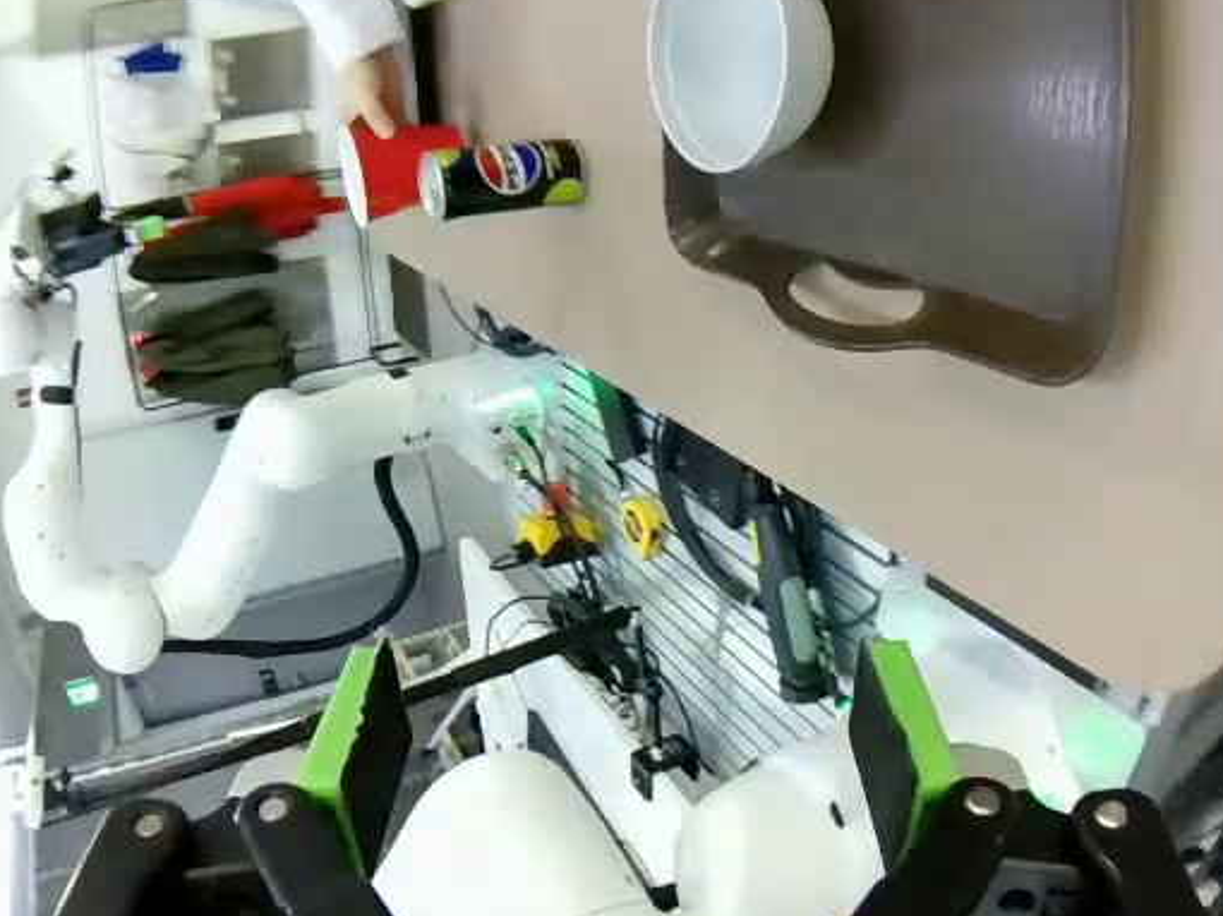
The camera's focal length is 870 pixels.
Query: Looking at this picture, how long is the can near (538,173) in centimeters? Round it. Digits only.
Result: 12
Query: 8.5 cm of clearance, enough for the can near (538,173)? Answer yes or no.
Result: Yes
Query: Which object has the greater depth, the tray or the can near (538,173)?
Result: can
